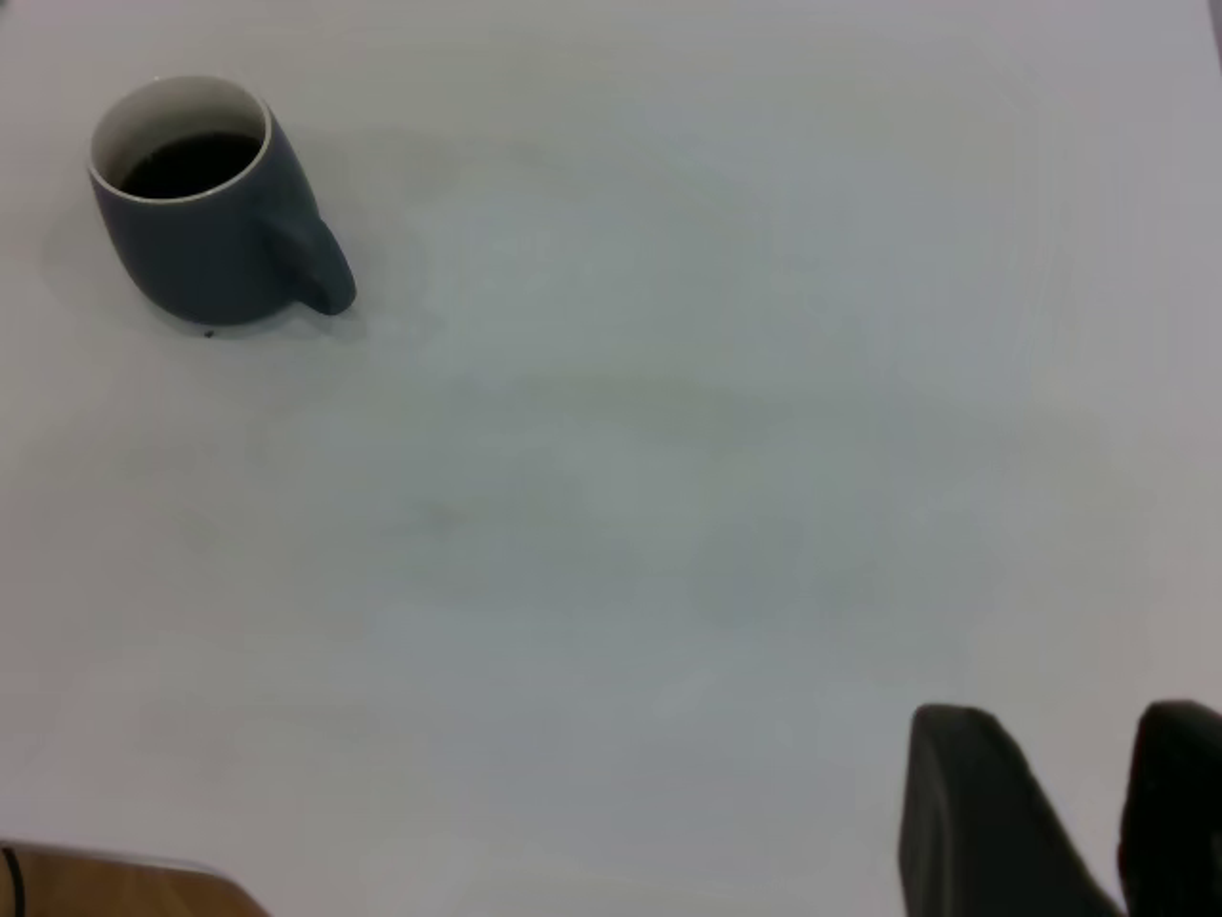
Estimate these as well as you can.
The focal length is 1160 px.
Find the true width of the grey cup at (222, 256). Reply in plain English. Close to 9.4 cm.
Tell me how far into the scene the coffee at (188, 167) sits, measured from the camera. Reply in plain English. Looks like 56.8 cm.
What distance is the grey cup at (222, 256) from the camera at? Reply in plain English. That's 54.1 cm.
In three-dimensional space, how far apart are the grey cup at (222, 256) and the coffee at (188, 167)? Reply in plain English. Close to 6.0 cm.
